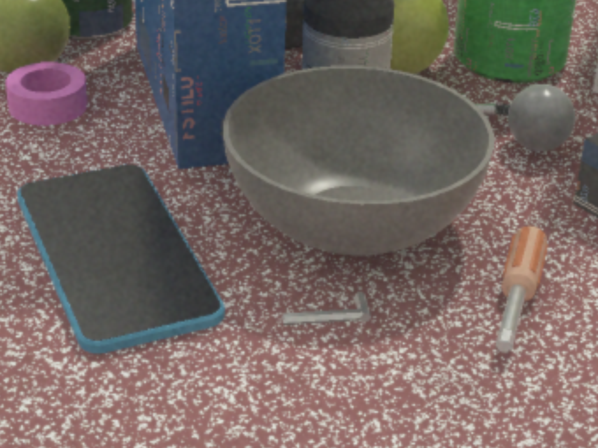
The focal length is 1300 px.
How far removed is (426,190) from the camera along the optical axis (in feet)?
2.511

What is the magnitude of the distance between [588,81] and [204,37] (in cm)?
30.3

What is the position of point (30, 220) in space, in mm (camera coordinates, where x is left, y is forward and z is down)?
(150, 734, -2)

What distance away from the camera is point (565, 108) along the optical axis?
801 millimetres

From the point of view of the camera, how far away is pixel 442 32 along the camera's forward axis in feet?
2.874

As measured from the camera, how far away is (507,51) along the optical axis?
882 millimetres

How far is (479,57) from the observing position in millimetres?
894

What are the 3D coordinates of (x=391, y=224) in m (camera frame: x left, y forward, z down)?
(-0.048, 0.671, 0.000)

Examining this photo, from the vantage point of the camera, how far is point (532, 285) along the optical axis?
685mm

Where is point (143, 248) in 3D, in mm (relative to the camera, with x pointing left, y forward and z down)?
(85, 714, 13)

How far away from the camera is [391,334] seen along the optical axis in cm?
67.1

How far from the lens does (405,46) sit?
864 millimetres

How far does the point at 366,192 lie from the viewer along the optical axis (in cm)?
77.4
